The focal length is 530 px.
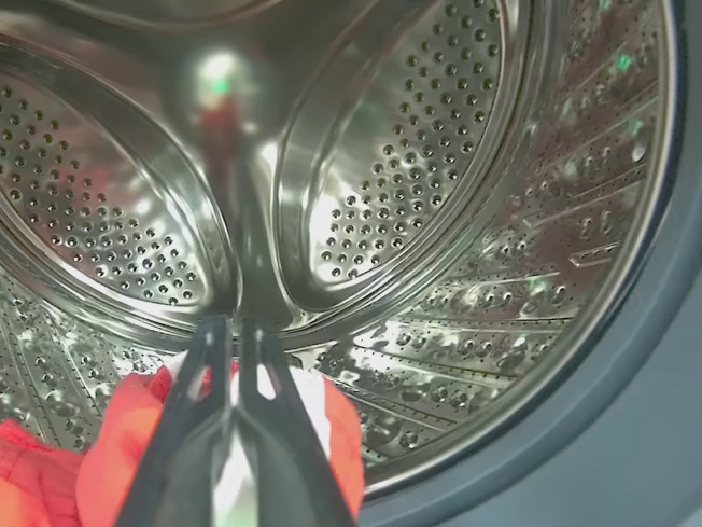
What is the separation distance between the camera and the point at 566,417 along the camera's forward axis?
8.19 inches

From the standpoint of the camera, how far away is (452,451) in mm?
235

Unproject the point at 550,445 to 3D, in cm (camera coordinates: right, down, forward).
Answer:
(7.0, 6.5, 20.9)

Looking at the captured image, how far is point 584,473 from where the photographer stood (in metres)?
0.193

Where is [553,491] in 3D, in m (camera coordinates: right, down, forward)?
(0.067, 0.078, 0.198)

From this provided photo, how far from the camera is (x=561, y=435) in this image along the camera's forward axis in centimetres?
20.7

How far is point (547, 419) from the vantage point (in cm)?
21.5

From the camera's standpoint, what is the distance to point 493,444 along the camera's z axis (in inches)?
8.95

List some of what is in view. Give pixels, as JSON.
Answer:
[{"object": "steel drum", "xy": [60, 183]}]

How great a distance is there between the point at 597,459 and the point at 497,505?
41 mm

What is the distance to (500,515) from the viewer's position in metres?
0.208

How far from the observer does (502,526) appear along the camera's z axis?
205mm
